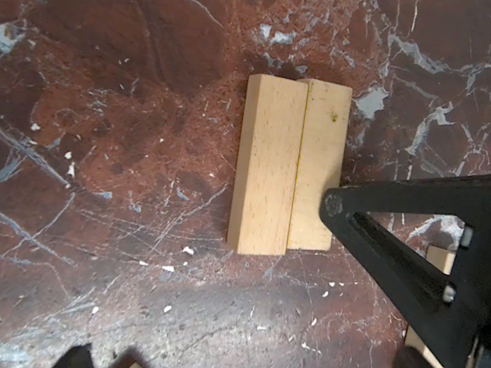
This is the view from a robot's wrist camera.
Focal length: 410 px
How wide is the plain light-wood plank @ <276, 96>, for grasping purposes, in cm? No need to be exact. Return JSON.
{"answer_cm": 3}

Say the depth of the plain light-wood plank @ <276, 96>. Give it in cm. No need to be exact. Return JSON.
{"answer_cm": 18}

